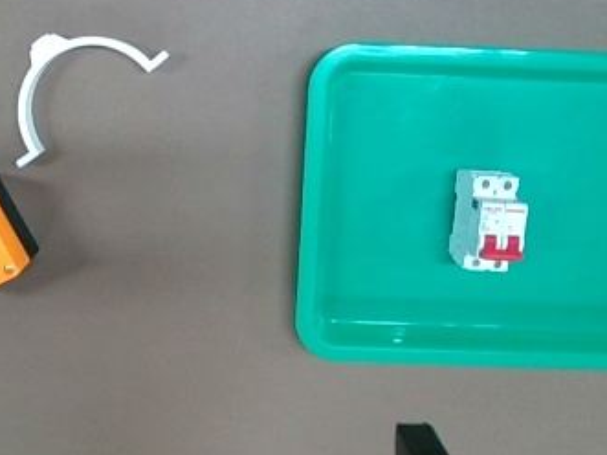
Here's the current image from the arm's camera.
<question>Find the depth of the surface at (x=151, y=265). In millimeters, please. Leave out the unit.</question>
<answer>601</answer>
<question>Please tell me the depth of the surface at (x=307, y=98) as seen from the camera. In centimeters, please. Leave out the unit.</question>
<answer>57.7</answer>
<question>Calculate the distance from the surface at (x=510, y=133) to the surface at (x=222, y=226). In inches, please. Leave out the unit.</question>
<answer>9.9</answer>
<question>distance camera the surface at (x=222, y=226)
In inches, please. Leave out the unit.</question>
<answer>23.6</answer>
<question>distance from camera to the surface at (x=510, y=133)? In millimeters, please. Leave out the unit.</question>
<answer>601</answer>
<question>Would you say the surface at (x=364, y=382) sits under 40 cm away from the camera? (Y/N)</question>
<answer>N</answer>
